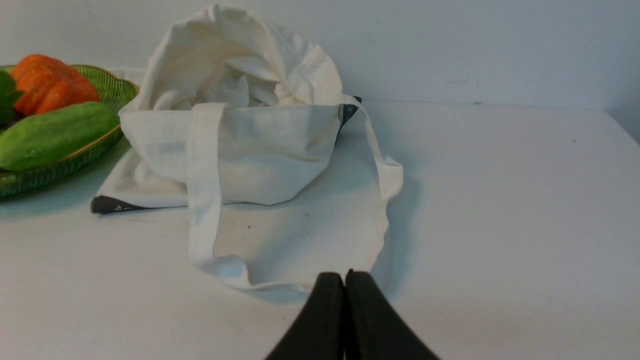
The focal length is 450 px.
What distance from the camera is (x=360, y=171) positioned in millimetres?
428

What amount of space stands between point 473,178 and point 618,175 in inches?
5.67

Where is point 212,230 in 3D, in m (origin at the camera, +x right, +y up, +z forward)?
(-0.070, -0.030, 0.296)

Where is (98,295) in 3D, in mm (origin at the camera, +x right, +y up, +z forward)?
(-145, -72, 298)

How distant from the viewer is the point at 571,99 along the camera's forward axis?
53.8 centimetres

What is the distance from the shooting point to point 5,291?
297 mm

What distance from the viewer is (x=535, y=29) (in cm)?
48.6

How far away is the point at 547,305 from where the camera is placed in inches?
3.91

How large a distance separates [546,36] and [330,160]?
0.274 m

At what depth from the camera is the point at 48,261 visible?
1.051 ft

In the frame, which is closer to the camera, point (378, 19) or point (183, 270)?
point (183, 270)

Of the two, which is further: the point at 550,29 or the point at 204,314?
the point at 550,29

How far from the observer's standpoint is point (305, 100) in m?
0.441

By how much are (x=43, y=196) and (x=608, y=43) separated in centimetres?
57.7

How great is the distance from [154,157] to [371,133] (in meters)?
0.191

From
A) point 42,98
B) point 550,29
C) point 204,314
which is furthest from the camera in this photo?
point 550,29

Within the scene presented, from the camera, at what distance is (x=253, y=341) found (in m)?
0.273

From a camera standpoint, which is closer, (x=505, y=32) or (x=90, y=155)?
(x=90, y=155)

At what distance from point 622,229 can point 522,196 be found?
7.9 cm

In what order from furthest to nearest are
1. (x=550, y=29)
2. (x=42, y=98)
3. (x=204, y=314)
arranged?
(x=550, y=29), (x=42, y=98), (x=204, y=314)

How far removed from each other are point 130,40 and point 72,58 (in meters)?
0.080

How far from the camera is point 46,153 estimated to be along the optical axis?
0.351 meters

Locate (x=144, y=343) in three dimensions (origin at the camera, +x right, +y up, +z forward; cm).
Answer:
(-10.4, -9.4, 27.0)
